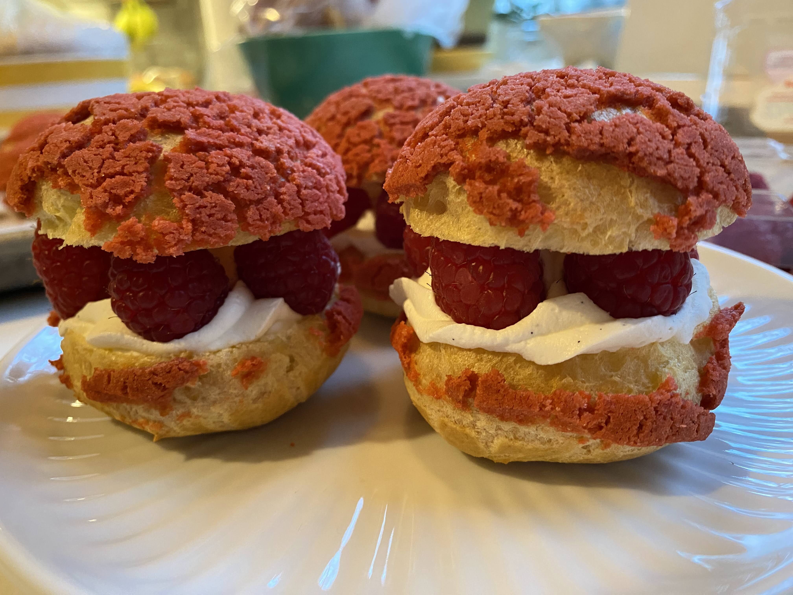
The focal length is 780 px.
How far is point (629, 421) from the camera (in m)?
0.14
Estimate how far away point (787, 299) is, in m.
0.20
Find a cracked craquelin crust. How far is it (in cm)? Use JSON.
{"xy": [572, 165], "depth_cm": 13.2}
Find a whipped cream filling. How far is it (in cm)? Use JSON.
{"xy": [554, 324], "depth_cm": 14.0}
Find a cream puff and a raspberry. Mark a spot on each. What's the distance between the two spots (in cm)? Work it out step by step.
Cream puff: at (565, 267), depth ~ 14.6 cm
Raspberry: at (631, 282), depth ~ 13.9 cm
Difference in the image plane ~ 1.1 cm
Depth difference = 14.6 - 13.9 = 0.7 cm
Total distance = sqrt(difference in the image plane**2 + depth difference**2) = sqrt(1.1**2 + 0.7**2) = 1.3 cm
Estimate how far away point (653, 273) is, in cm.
13.9
